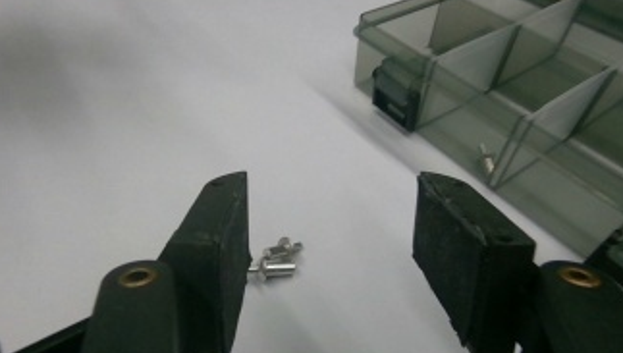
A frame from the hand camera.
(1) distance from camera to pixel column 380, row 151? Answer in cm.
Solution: 20.5 centimetres
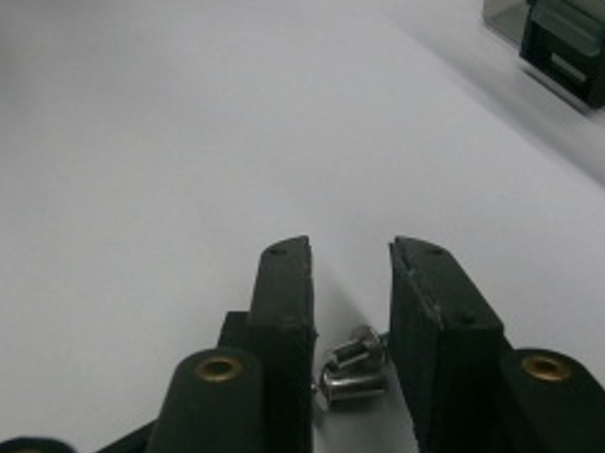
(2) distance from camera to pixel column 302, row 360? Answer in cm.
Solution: 7.2 centimetres
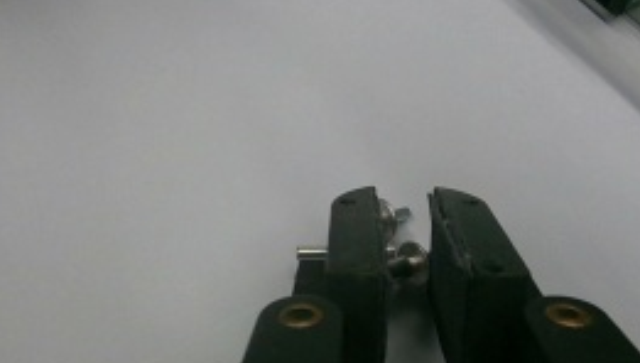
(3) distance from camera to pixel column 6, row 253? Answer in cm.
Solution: 12.8 centimetres
